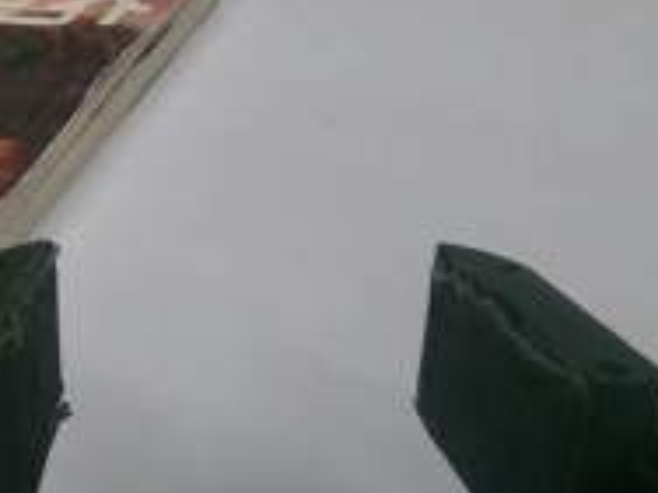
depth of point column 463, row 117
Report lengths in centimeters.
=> approximately 23.6 centimetres
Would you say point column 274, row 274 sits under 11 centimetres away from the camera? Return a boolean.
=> false
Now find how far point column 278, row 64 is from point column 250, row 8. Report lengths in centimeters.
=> approximately 3.9 centimetres
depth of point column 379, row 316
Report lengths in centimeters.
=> approximately 17.6 centimetres
